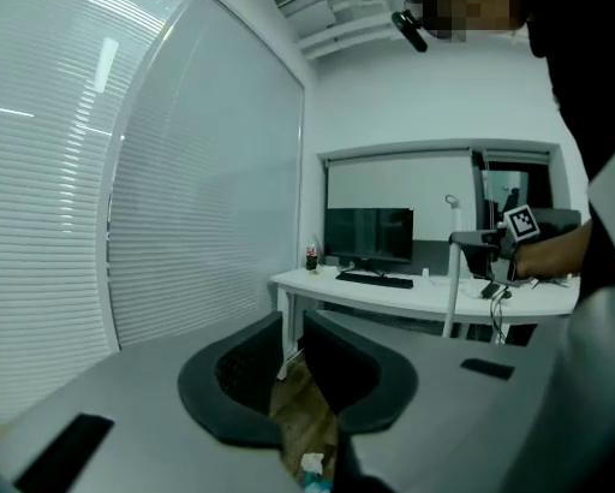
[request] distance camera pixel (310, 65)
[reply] 1321 mm
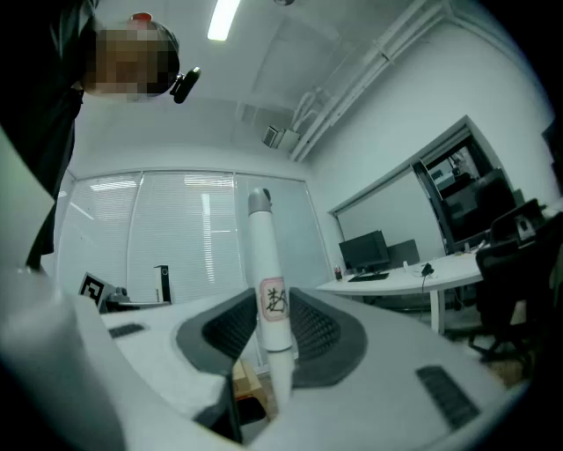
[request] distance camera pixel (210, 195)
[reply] 1418 mm
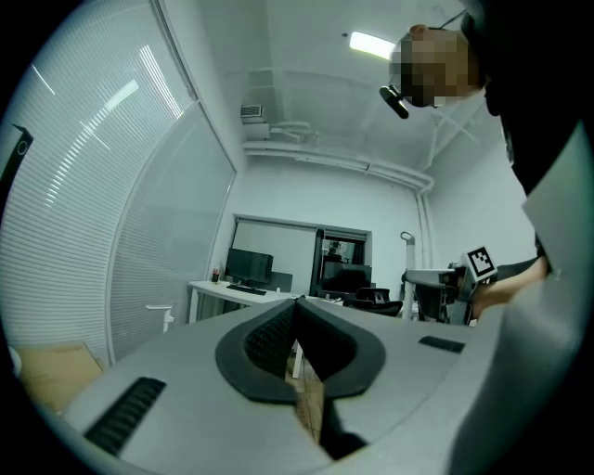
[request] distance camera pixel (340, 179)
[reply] 2249 mm
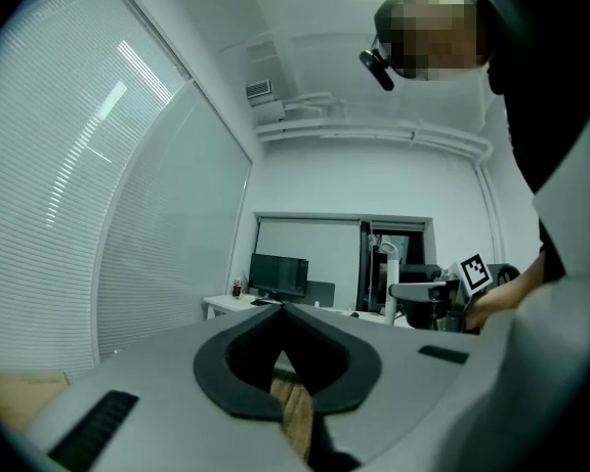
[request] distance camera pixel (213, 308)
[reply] 1093 mm
